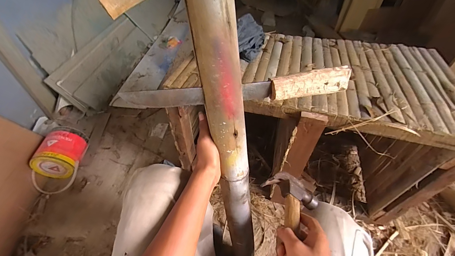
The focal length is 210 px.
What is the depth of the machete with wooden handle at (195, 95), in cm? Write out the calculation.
Endpoints: (122, 99), (351, 72)
Physical size ≈ 38.3 cm
Size in pixels = √((351 - 122)² + (99 - 72)²) = 231 px
Depth = focal length × physical size / size in pixels = 210 × 38.3 / 231 = 34.8 cm
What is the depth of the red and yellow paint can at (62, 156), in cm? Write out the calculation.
Endpoints: (68, 126), (42, 193)
Physical size ≈ 29.0 cm
Size in pixels = √((68 - 42)² + (193 - 126)²) = 72 px
Depth = focal length × physical size / size in pixels = 210 × 29.0 / 72 = 84.6 cm
